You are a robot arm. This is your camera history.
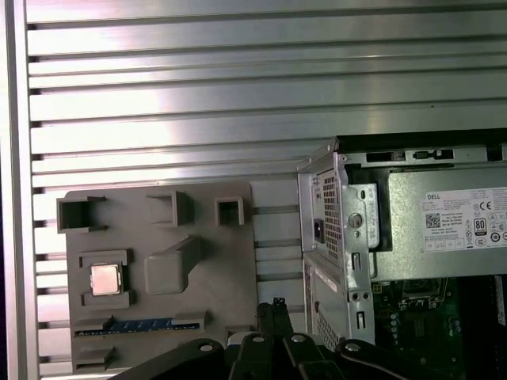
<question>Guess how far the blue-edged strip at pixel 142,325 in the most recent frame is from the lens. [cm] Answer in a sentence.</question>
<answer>That's 34.8 cm.</answer>
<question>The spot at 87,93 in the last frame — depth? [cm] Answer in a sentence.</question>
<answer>The depth is 37.7 cm.</answer>
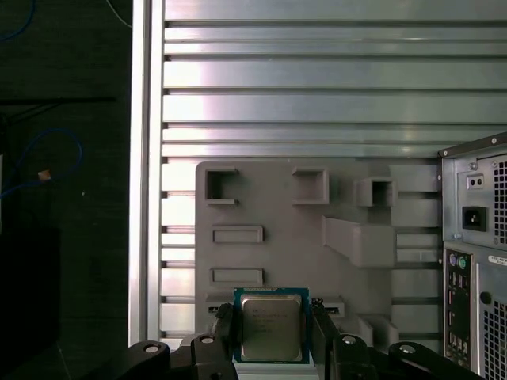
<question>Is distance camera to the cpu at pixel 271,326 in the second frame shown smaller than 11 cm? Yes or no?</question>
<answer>no</answer>
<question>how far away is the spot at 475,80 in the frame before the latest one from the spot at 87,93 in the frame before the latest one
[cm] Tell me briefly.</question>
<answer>About 48.0 cm.</answer>
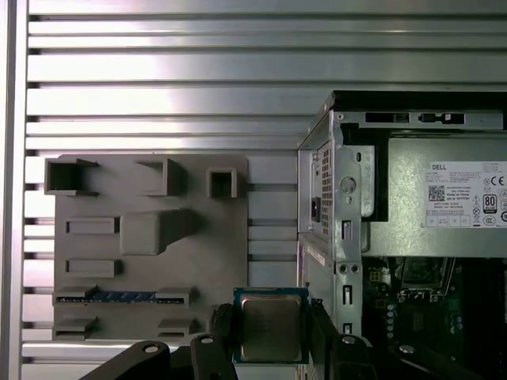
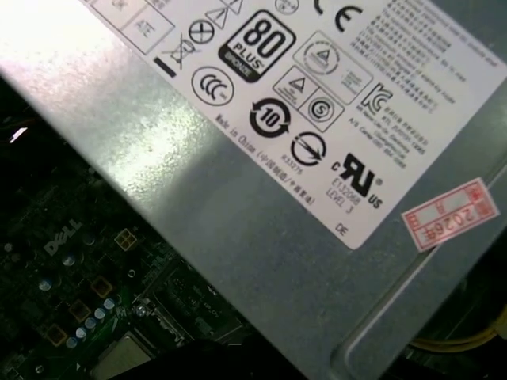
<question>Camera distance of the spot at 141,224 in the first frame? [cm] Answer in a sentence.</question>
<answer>It's 36.6 cm away.</answer>
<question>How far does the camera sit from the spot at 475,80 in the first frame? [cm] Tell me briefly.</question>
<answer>Approximately 38.8 cm.</answer>
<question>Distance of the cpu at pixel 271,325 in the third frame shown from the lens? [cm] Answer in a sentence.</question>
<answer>I'd estimate 14.8 cm.</answer>
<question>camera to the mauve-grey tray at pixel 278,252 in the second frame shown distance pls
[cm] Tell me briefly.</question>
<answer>Roughly 34.8 cm.</answer>
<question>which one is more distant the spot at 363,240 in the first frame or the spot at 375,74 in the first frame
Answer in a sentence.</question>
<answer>The spot at 375,74 in the first frame is further away.</answer>
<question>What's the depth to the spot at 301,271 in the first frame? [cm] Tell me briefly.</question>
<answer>37.4 cm or so.</answer>
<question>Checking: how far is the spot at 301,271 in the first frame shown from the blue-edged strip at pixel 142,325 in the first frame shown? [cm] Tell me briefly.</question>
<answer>Estimated: 19.1 cm.</answer>
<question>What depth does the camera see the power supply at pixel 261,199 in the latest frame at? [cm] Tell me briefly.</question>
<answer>5.1 cm.</answer>
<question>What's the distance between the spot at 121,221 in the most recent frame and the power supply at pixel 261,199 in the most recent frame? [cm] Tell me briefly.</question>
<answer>About 16.2 cm, straight-line.</answer>
